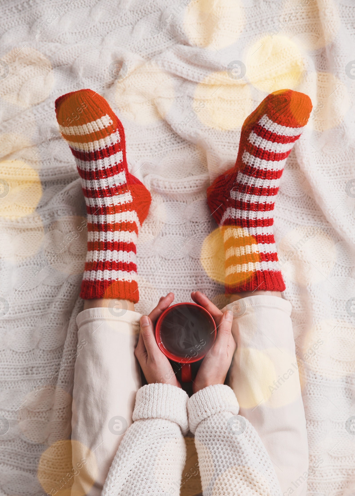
distance from the red mug at column 185, row 334 to the ribbed sweater cuff at column 162, row 404 is roughly 10 centimetres
Of the two, pixel column 157, row 260 and the ribbed sweater cuff at column 162, row 404, the farther is pixel column 157, row 260.
In camera coordinates, pixel column 317, row 387 has a depth of 76 centimetres.
The vector from pixel column 91, row 8 to the striped knitted sock at column 104, row 195 has a length of 38 centimetres.
Comparing the red mug at column 185, row 334 and pixel column 91, row 8, the smaller distance from the camera belongs to the red mug at column 185, row 334.
The distance separating pixel column 317, row 387 and pixel column 157, row 260 is roughly 33 centimetres.
The camera's distance to the striped knitted sock at column 104, row 195 comes out to 78 centimetres.
